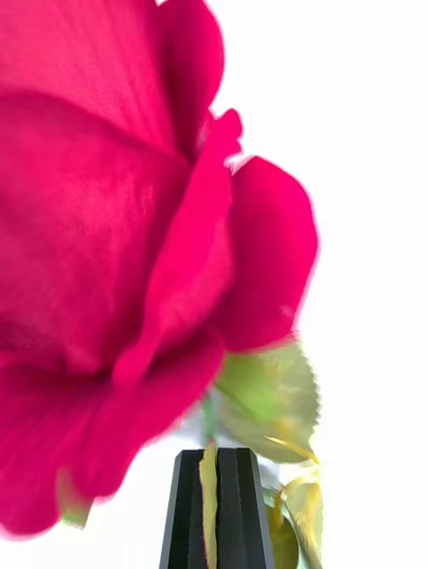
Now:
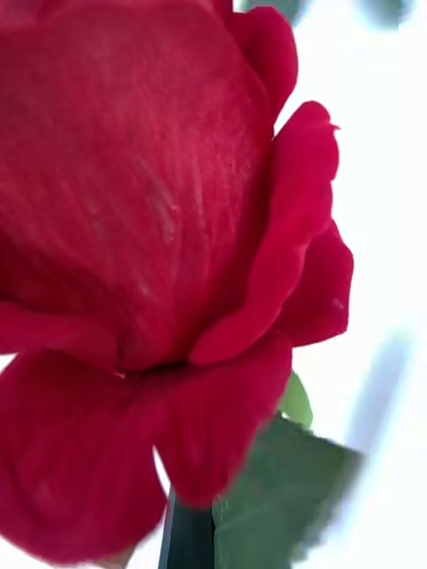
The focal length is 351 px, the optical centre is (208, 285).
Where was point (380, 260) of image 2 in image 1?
out of view
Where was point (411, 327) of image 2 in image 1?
out of view
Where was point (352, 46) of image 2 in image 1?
out of view
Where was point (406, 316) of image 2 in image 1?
out of view
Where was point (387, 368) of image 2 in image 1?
out of view
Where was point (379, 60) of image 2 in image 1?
out of view
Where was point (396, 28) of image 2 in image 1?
out of view
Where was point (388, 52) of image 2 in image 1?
out of view
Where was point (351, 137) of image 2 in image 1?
out of view
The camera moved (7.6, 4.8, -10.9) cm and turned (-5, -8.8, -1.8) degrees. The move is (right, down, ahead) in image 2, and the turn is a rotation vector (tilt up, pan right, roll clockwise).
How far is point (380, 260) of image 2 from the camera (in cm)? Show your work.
Same point in image 1: out of view, so can't triangulate
Depth ~ 20.6 cm
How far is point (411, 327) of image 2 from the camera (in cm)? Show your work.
Same point in image 1: out of view, so can't triangulate
Depth ~ 21.2 cm
